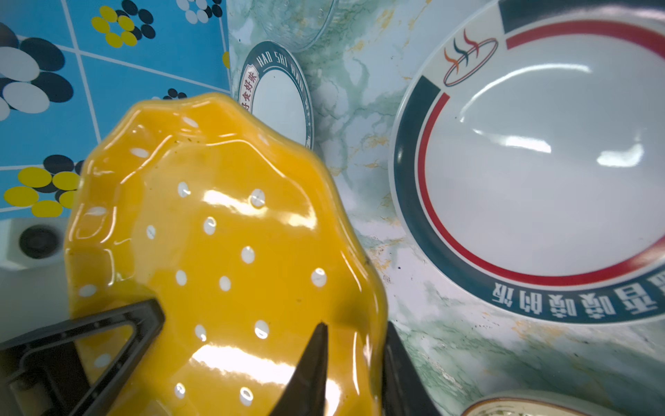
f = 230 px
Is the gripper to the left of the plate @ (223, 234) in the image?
no

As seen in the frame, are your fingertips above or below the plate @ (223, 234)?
below

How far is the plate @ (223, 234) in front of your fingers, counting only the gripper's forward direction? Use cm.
4.2 cm

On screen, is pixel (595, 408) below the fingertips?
yes

